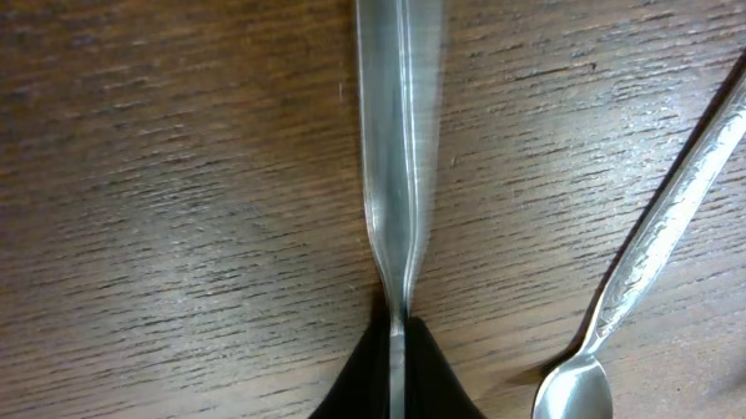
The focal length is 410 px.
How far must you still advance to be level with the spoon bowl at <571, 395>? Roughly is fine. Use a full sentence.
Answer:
Depth-wise, along the approach, the spoon bowl at <571, 395> lies in front of the fingers by 0.01 metres.
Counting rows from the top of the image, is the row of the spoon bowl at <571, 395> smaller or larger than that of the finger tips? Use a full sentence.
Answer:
The row number is larger for the spoon bowl at <571, 395>.
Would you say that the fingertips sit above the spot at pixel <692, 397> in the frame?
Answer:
Yes.
